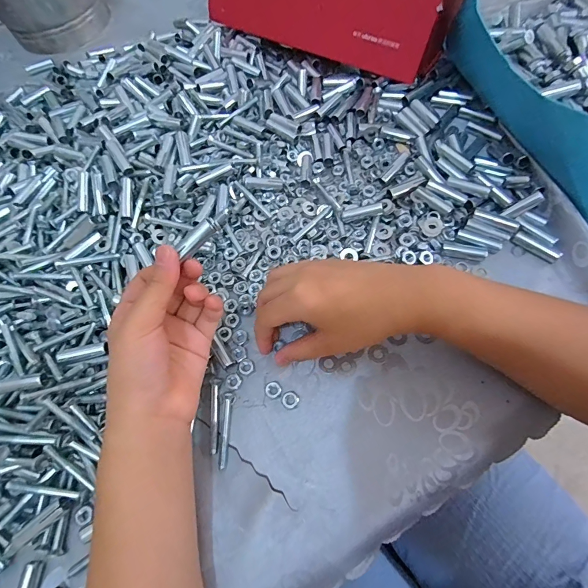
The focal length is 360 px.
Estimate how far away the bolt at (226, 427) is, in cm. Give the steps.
Edge pixels: (229, 393), (220, 470)
Physical size ≈ 6.1 cm
Size in the image = √((229 - 220)² + (470 - 393)²) = 78 px
Distance from the camera = focal length × physical size / size in the image = 360 × 6.1 / 78 = 28.2 cm
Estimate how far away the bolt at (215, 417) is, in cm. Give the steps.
Edge pixels: (215, 378), (214, 455)
Physical size ≈ 6.1 cm
Size in the image = √((215 - 214)² + (455 - 378)²) = 77 px
Distance from the camera = focal length × physical size / size in the image = 360 × 6.1 / 77 = 28.5 cm
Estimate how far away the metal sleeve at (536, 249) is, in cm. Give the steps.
Edge pixels: (513, 235), (558, 259)
Physical size ≈ 4.6 cm
Size in the image = √((558 - 513)² + (259 - 235)²) = 51 px
Distance from the camera = focal length × physical size / size in the image = 360 × 4.6 / 51 = 32.5 cm
